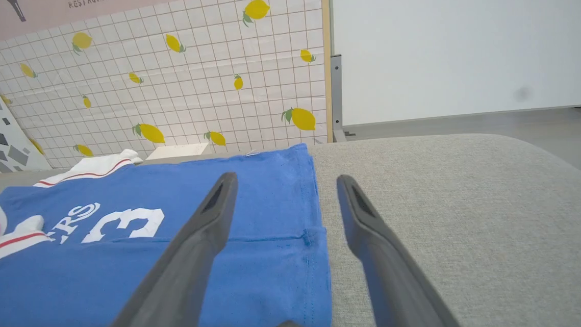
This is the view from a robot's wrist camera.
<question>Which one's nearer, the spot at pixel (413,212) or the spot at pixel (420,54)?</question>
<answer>spot at pixel (413,212)</answer>
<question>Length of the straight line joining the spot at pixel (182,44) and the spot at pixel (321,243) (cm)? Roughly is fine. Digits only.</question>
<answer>79</answer>
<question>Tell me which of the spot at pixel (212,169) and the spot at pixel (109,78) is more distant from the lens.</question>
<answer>spot at pixel (109,78)</answer>
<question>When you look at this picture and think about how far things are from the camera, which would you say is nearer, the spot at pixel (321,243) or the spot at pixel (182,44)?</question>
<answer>spot at pixel (321,243)</answer>
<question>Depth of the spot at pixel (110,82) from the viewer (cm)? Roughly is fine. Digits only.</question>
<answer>85</answer>
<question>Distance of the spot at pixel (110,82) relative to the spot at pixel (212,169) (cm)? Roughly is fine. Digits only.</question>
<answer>76</answer>
